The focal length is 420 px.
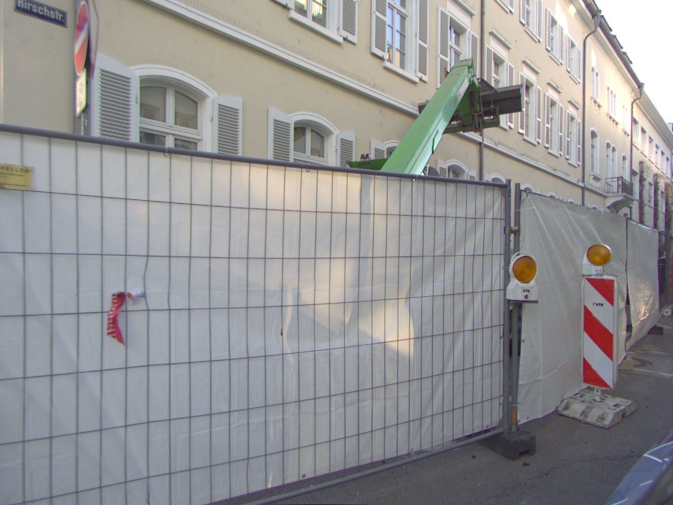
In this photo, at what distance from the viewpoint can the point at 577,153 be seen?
20971mm

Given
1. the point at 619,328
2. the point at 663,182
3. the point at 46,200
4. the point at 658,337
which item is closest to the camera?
the point at 46,200

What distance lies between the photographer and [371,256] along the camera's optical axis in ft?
8.64

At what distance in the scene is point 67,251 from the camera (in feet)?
6.13

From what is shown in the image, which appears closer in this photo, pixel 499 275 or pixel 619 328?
pixel 499 275

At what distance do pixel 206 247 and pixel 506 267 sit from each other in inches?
89.2

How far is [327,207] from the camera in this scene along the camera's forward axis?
249 cm

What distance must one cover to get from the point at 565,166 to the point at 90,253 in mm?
21354

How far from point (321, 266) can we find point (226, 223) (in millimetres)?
608

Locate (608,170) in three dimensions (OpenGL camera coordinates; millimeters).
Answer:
(15912, 4662, -25032)

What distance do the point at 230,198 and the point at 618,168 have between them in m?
31.8

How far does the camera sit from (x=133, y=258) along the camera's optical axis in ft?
6.65

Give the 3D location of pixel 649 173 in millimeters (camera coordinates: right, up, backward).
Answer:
(26217, 6359, -35869)

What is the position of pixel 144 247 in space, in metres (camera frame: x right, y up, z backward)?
(-0.95, 0.02, -2.04)

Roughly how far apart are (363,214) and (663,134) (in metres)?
51.1

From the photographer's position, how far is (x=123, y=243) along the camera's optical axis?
200 cm

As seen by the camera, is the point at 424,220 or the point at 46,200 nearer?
the point at 46,200

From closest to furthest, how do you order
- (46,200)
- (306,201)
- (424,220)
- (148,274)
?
(46,200)
(148,274)
(306,201)
(424,220)

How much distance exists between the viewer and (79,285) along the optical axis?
6.22 feet

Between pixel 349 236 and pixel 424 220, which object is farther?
pixel 424 220

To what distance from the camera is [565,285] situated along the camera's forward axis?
154 inches

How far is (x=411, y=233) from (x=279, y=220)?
914mm

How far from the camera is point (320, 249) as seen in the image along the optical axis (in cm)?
249
